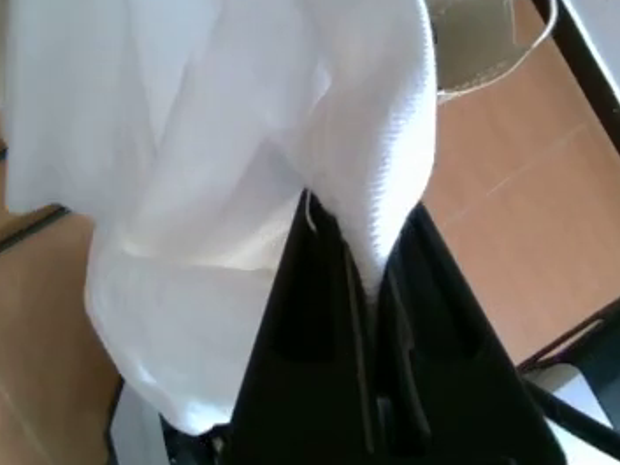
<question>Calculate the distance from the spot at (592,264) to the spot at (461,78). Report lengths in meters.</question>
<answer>0.68</answer>
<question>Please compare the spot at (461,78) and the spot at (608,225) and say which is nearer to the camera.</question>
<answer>spot at (461,78)</answer>
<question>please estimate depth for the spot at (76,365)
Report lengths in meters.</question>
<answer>1.17</answer>
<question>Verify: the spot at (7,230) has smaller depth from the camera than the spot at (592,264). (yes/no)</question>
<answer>Yes</answer>
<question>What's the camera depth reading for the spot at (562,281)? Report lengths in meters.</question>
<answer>1.52</answer>
